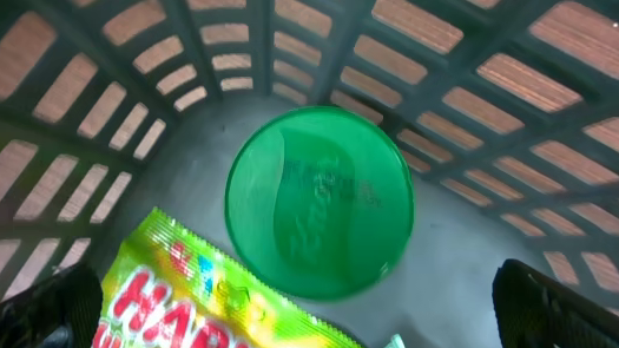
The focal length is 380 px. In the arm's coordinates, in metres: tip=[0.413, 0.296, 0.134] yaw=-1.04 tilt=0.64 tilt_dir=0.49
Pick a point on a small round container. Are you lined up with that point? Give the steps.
Small round container: at (320, 194)
Going straight down, the gripper lands at: (293, 266)
Gap right in the image ≈ 0.008 m
Gap up in the image ≈ 0.024 m
Image right, in the arm's axes = (cos(yaw), sin(yaw)) = (cos(-1.04), sin(-1.04)) = (0.506, -0.862)
Image up, in the arm's axes = (-sin(yaw), cos(yaw)) = (0.862, 0.506)
Move = gap right × image right + gap up × image up = 0.008 × (0.506, -0.862) + 0.024 × (0.862, 0.506) = (0.025, 0.005) m
Goal = tip + move = (0.413, 0.296) + (0.025, 0.005) = (0.438, 0.301) m
Distance to move = √(0.025² + 0.005²) = 0.025 m
Lined up (within 0.02 m)? 0.025 ≥ 0.02, so no
